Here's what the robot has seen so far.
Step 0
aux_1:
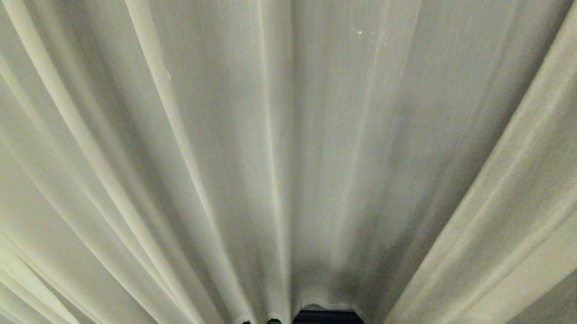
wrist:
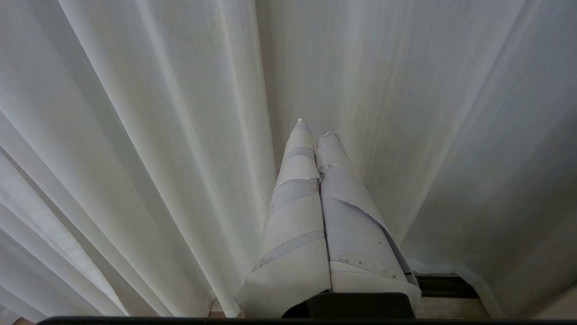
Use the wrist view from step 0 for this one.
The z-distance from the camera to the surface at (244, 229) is 0.767 m.
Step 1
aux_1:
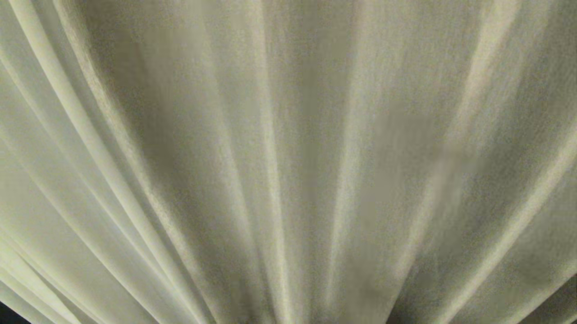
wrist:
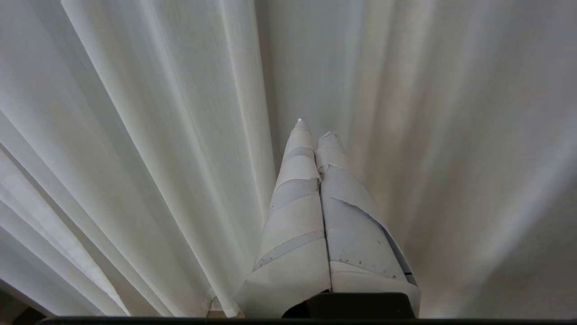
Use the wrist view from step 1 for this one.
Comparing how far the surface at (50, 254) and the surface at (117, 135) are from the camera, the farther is the surface at (50, 254).
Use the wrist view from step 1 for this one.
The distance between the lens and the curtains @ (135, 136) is 0.520 m.
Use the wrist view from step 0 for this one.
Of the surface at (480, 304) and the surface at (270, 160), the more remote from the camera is the surface at (480, 304).
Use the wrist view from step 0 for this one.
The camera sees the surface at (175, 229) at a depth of 0.734 m.
